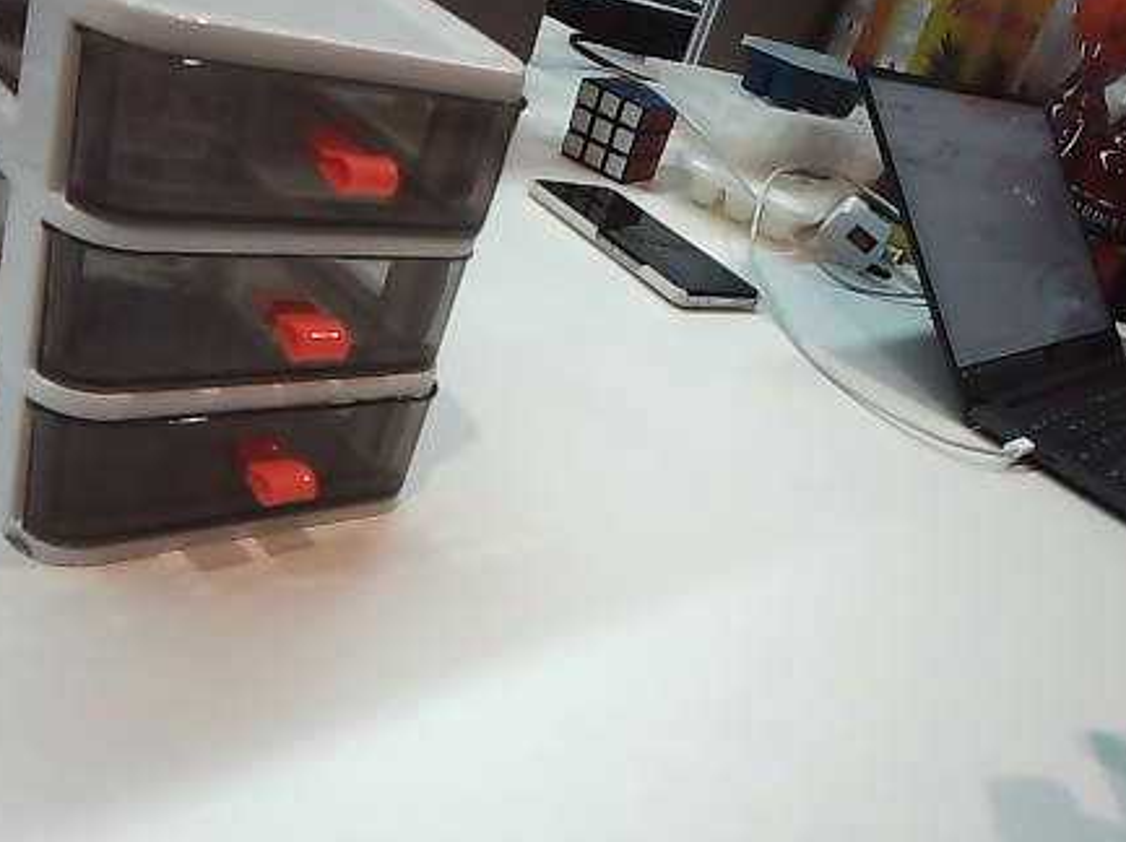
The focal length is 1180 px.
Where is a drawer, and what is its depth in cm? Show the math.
Position in the image: (183, 136)
Edge pixels: (271, 221), (297, 73)
Apparent size = √((297 − 271)² + (221 − 73)²) = 150 px
Actual size ≈ 3.7 cm
Distance from the camera = focal length × actual size ÷ apparent size = 1180 × 3.7 ÷ 150 = 29.1 cm
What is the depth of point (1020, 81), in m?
1.022
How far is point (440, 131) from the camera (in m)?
0.331
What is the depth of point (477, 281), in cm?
62.2
